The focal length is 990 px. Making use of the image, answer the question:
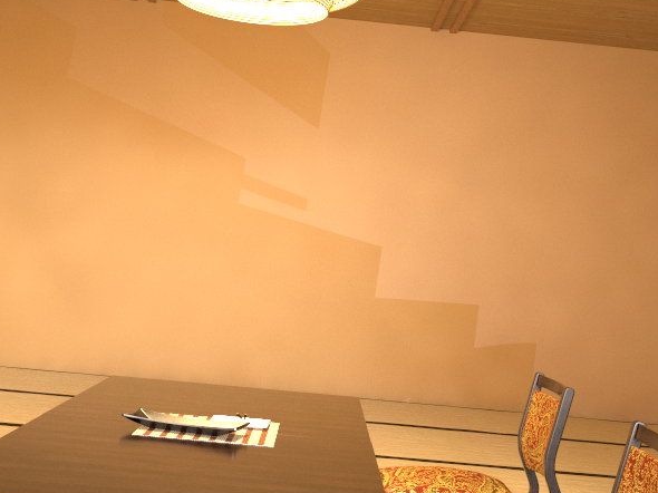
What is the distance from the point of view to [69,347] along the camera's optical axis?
6564 millimetres

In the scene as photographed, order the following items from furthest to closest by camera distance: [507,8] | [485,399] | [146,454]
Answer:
[485,399], [507,8], [146,454]

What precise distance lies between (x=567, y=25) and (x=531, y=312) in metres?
1.88

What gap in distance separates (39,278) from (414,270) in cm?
248

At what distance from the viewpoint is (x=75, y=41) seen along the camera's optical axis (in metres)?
6.59

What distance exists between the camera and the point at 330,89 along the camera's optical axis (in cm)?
660

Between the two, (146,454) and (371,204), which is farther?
(371,204)

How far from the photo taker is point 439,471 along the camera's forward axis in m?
3.61

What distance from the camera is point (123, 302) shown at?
6.57m

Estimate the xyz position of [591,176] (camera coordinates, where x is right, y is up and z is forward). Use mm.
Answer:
(1764, 468, 6608)

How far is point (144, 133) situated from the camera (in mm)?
6589

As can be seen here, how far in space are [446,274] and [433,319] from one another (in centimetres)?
31

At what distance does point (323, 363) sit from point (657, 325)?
226 cm

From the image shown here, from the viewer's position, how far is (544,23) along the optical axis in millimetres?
6214

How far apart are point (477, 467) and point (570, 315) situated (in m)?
2.31

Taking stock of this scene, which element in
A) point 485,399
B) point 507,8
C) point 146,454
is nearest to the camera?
point 146,454

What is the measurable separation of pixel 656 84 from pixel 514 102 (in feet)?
3.17

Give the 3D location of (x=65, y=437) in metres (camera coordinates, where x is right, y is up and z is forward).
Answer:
(-0.71, -0.51, 2.66)

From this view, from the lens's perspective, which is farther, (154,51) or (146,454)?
(154,51)

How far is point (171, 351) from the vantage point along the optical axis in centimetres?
657

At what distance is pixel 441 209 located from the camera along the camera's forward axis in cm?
660

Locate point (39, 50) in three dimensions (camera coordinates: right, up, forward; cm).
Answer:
(-190, 128, 659)

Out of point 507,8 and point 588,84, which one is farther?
point 588,84
